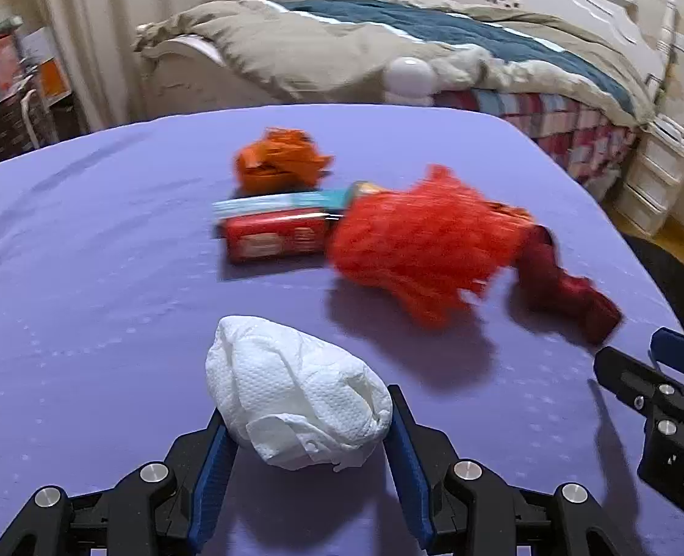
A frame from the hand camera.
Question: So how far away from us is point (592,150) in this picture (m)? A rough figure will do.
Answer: 0.99 m.

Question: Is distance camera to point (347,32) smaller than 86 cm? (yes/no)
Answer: Yes.

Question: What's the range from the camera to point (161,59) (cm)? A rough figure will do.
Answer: 111 cm.

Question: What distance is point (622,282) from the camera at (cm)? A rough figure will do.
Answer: 19 cm.

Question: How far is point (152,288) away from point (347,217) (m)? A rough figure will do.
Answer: 0.10 m.

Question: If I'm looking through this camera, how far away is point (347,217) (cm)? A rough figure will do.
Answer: 16 cm.

